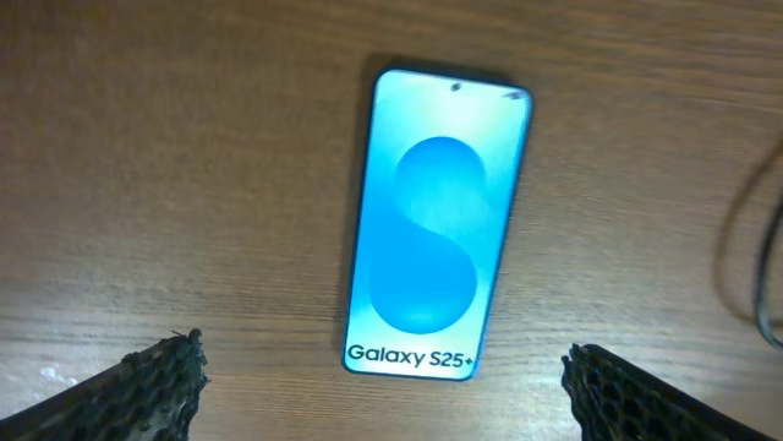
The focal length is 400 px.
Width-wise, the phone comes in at 7cm.
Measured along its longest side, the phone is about 16cm.
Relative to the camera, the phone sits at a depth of 19cm.
